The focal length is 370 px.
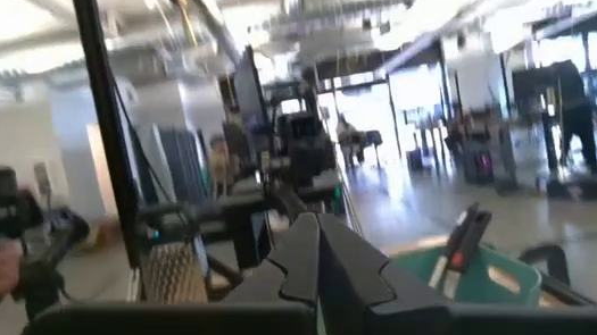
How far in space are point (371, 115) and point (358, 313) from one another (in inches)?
196.93

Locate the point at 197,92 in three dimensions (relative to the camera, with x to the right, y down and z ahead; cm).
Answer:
(-128.9, -95.5, 464.3)

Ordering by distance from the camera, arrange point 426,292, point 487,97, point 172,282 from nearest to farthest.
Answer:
1. point 426,292
2. point 172,282
3. point 487,97

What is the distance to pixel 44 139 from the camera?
415.3 centimetres

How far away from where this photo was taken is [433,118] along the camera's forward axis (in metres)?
4.861

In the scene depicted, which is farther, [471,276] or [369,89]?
[369,89]

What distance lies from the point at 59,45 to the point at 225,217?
3783 mm

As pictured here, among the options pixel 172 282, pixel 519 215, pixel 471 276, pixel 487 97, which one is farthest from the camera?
pixel 487 97

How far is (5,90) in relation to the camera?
3.996m

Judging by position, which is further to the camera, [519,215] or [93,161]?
[93,161]

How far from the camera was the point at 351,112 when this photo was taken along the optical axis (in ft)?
16.108

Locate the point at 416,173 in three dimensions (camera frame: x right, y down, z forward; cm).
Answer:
(157.0, 7.4, 497.1)

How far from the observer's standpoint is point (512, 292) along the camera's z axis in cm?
47.5

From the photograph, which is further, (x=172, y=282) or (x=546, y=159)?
(x=546, y=159)

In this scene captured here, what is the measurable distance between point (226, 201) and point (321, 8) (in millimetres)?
3524

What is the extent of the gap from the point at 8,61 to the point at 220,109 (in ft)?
7.608

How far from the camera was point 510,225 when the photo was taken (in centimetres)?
322.7

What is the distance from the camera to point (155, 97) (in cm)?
456.2

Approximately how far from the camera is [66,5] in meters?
3.361

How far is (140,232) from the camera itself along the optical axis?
704mm

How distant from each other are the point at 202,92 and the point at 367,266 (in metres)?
4.849

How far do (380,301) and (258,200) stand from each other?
1.189m

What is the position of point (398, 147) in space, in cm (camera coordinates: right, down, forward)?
(132.4, -27.4, 495.2)
